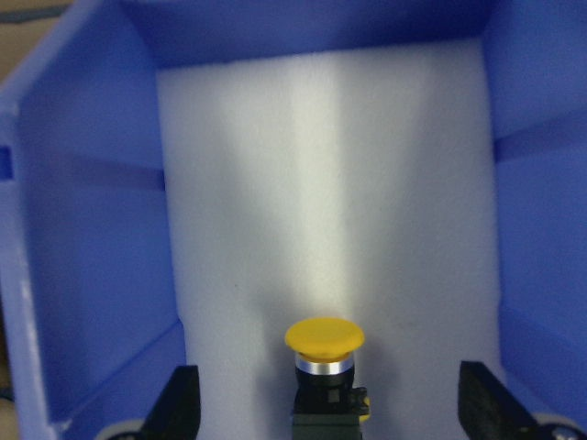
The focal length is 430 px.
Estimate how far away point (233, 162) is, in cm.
26.2
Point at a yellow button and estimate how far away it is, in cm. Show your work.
Location: (325, 339)
Edges: (285, 339), (363, 339)
Size in pixels = 363 - 285 = 78 px
Real size ≈ 4.3 cm
Distance = focal length · real size / size in pixels = 430 · 4.3 / 78 = 23.7 cm
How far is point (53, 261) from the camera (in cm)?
17.0
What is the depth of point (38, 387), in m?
0.157
